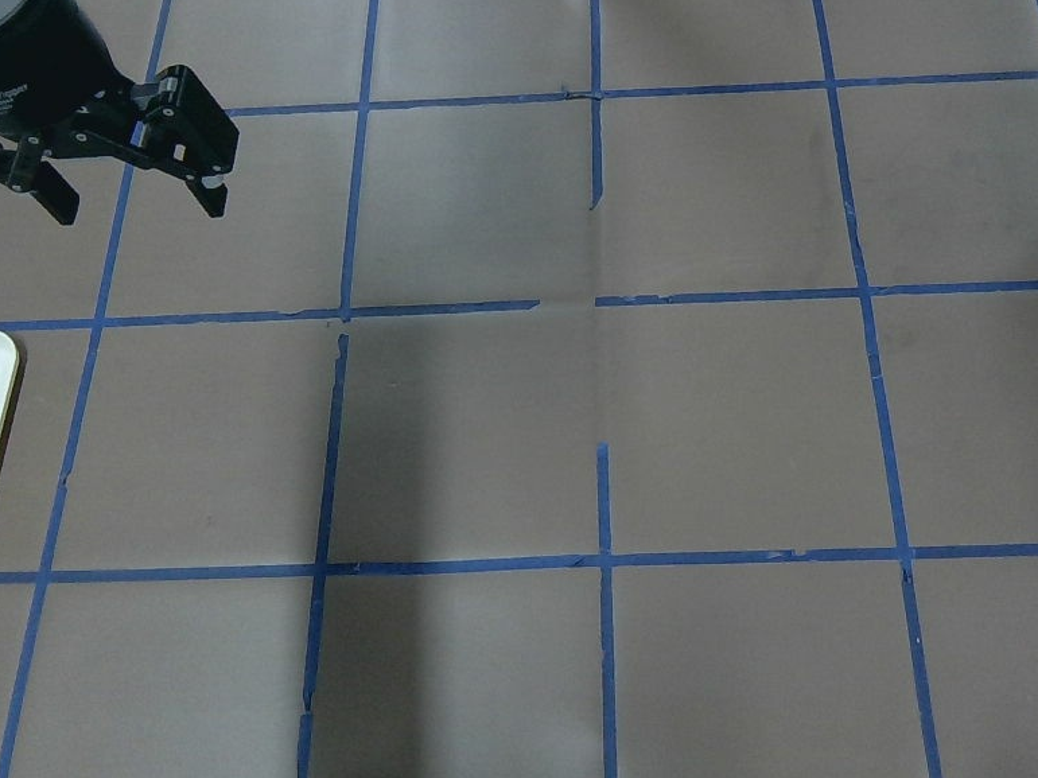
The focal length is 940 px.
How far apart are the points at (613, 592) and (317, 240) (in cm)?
44.8
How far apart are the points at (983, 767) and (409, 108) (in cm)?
79.0
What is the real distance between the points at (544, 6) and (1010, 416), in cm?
63.3
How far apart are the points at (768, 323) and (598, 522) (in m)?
0.240
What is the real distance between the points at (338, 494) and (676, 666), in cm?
32.3
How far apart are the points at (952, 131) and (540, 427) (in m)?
0.507
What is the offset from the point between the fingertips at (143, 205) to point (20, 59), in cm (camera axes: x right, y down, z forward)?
1.5, -4.7, -14.9
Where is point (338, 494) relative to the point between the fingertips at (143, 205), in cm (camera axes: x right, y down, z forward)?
5.1, 22.3, 26.1
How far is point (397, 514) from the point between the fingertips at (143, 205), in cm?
35.5
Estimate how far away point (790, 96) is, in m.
0.966
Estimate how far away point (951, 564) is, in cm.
76.9
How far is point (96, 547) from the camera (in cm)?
81.3
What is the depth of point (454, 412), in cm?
84.3
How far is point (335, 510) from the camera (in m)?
0.817
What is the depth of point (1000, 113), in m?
0.943
